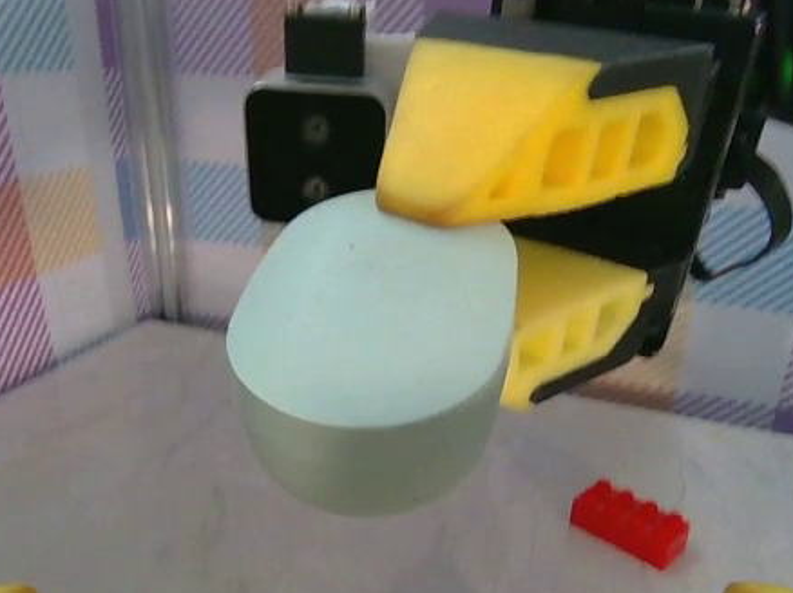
How far off is the pale mint pebble-shaped charging case at pixel 370,333 from whoever took this picture in mm? Answer: About 96 millimeters.
Could you tell me whether the pale mint pebble-shaped charging case at pixel 370,333 would fit into a gap 20 millimeters wide? Answer: No.
